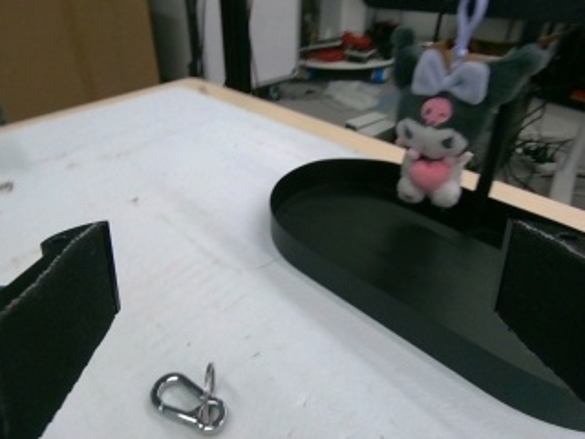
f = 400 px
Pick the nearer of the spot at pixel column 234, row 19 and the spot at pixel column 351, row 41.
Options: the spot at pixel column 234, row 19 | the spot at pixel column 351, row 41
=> the spot at pixel column 234, row 19
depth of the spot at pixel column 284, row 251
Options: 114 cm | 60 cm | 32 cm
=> 32 cm
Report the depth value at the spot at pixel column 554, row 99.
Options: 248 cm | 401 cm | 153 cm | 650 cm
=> 248 cm
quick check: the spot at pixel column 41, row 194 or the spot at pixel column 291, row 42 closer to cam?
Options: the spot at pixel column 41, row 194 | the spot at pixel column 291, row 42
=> the spot at pixel column 41, row 194
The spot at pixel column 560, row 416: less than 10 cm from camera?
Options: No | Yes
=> No
